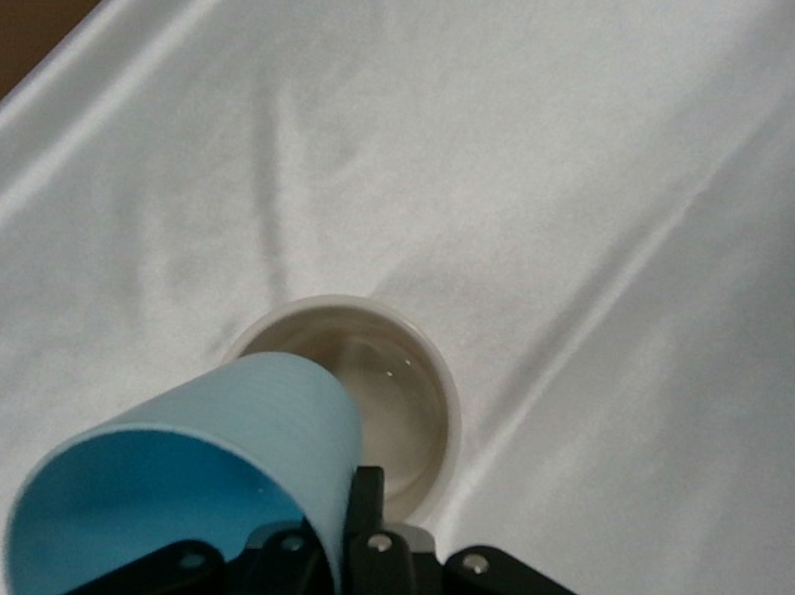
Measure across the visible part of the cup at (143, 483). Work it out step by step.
Actual size ≈ 7.4 cm
Opposite edges: (26, 482), (350, 485)
Apparent size = √((350 − 26)² + (485 − 482)²) = 324 px
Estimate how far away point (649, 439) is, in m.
0.280
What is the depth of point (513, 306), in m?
0.296
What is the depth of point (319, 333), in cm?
26.9
